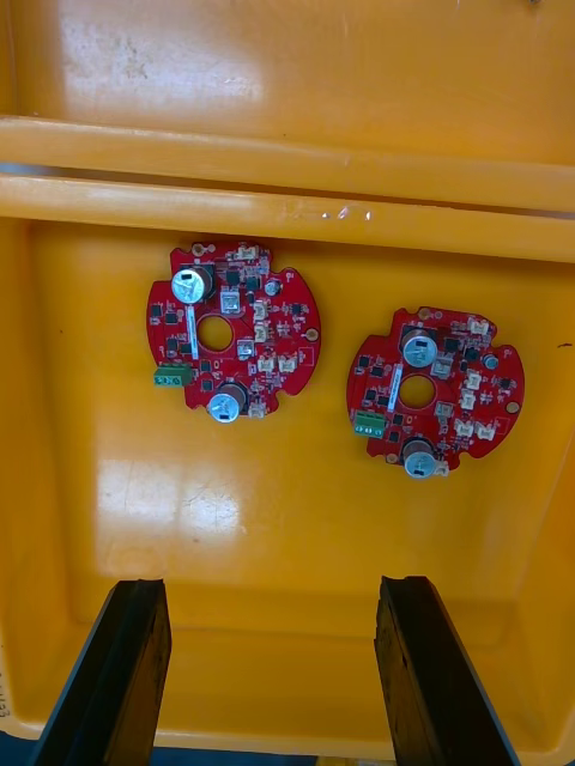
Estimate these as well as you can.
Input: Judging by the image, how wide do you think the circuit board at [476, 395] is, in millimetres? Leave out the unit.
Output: 91
